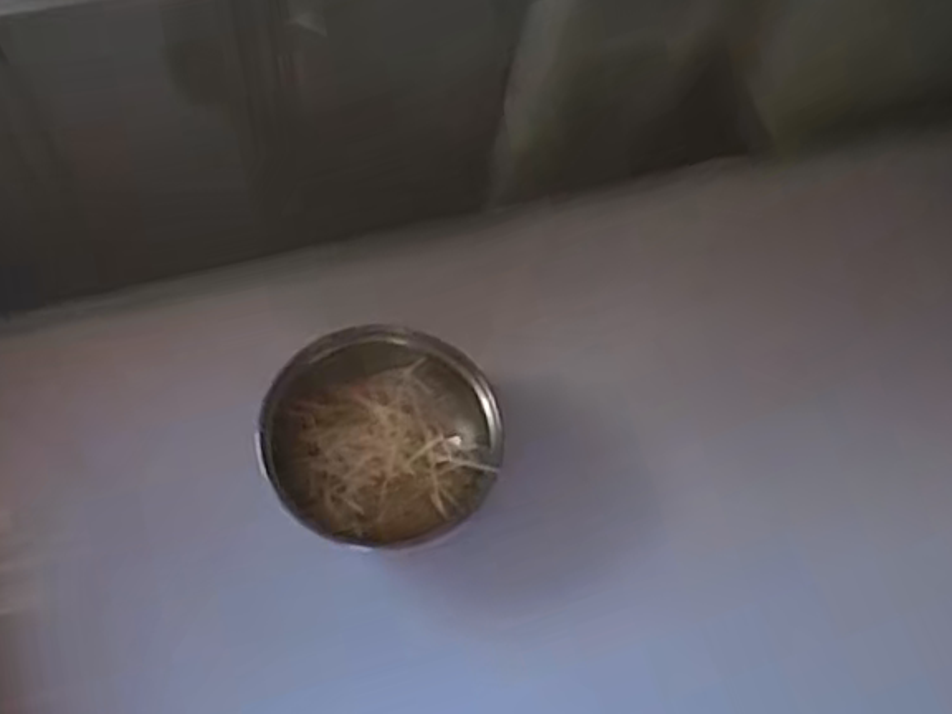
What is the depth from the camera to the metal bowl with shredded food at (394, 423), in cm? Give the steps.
Edge pixels: (255, 438), (504, 438)
True size across the view ≈ 15.7 cm
Apparent size = 504 − 255 = 249 px
Focal length ≈ 1080 px
Distance from the camera = focal length × true size / apparent size = 1080 × 15.7 / 249 = 68.1 cm
